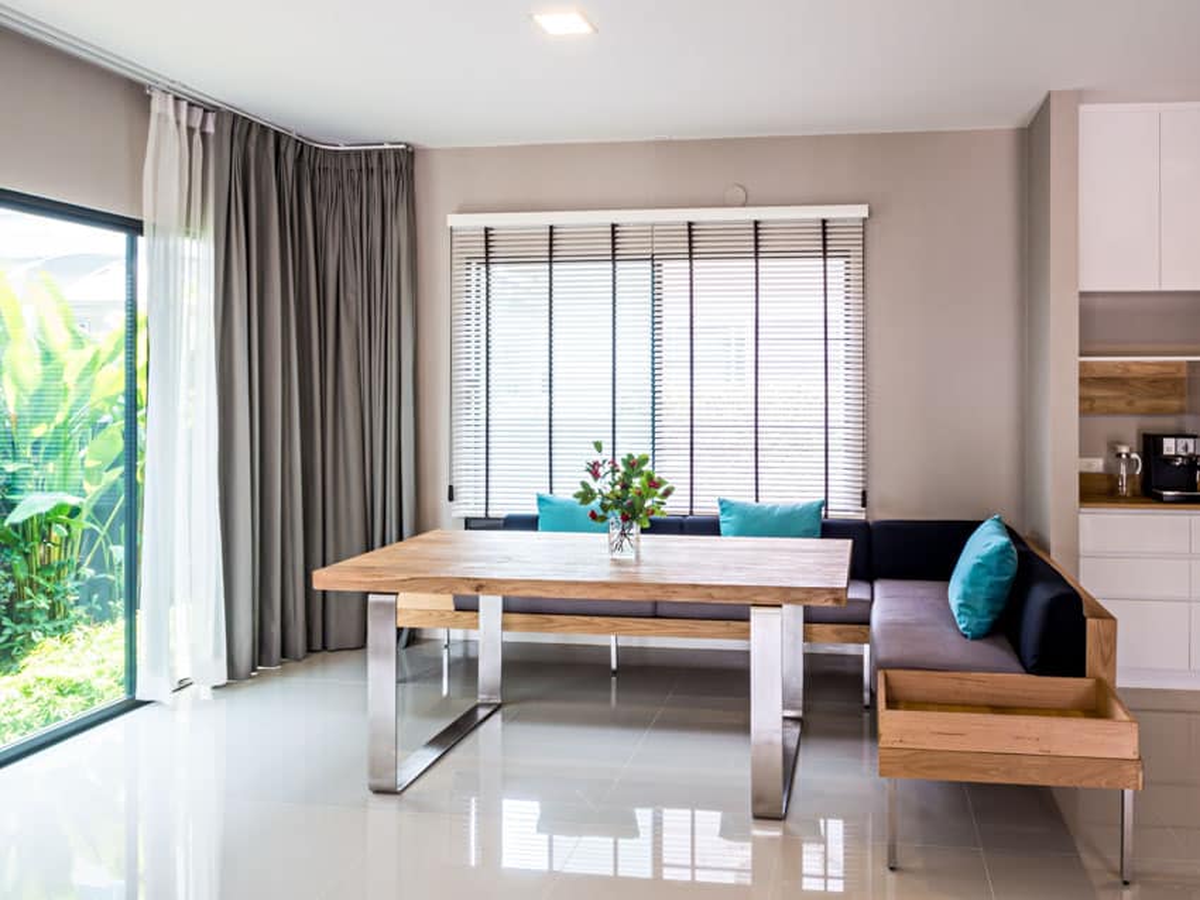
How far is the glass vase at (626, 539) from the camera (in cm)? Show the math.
Edges: (621, 518), (621, 560)
Actual size: about 15.4 cm
Size in the image = 560 - 518 = 42 px
Focal length: about 1090 px
Distance = focal length * actual size / size in the image = 1090 * 15.4 / 42 = 399.7 cm
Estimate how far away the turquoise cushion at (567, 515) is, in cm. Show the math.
Edges: (537, 520), (607, 522)
Actual size: about 34.8 cm
Size in the image = sqrt((607 - 537)^2 + (522 - 520)^2) = 70 px
Distance = focal length * actual size / size in the image = 1090 * 34.8 / 70 = 541.9 cm
